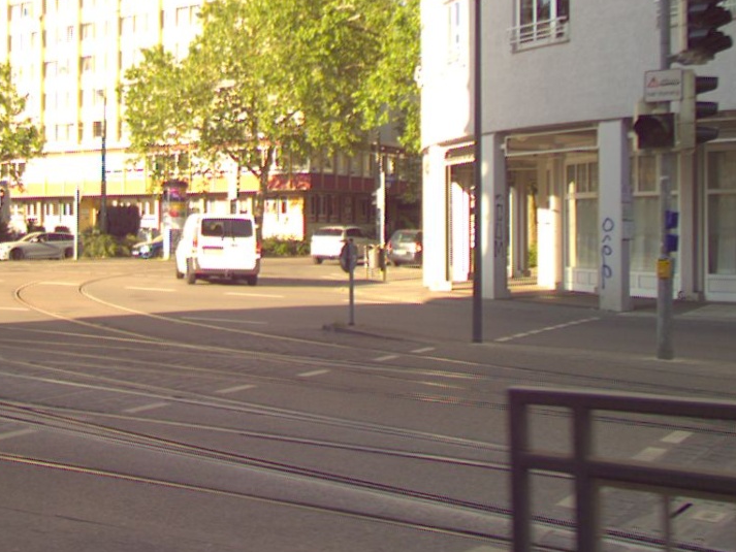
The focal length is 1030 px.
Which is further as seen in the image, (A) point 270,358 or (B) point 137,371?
(A) point 270,358

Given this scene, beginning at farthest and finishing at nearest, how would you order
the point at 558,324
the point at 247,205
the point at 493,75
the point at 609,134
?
the point at 247,205
the point at 558,324
the point at 493,75
the point at 609,134

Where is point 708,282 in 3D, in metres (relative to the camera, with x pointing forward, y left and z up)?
(22.19, -6.50, -0.07)

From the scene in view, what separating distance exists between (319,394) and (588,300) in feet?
47.6

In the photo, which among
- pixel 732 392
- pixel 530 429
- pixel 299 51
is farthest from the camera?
pixel 299 51

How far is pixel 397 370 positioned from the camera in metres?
13.7

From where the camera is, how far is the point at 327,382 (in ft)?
40.9

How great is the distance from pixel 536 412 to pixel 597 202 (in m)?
14.8

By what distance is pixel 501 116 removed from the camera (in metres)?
22.0

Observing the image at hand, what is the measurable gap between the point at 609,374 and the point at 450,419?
5.55 metres

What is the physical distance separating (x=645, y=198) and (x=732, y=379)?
910cm

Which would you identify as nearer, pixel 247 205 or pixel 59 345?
pixel 59 345

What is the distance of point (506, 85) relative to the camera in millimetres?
21801

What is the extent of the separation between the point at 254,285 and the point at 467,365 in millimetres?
11608

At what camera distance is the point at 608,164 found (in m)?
23.6

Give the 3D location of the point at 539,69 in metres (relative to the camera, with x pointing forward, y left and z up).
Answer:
(21.16, -3.27, 3.96)

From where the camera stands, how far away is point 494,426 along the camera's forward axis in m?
9.52

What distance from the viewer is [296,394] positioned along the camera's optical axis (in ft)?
37.6

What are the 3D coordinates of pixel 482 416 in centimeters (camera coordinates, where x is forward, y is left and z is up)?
(1010, -101, -125)

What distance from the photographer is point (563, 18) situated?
2147 cm

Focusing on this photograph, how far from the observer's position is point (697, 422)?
10250 mm

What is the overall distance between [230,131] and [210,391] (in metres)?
50.6

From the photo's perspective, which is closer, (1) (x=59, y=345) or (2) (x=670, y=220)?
(1) (x=59, y=345)
